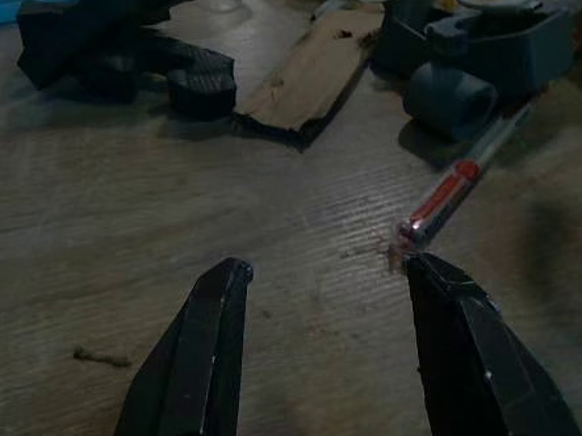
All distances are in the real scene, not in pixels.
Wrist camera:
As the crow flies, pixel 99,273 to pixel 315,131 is 11 cm.
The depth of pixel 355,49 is 30 cm.
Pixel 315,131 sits 25 cm from the camera.
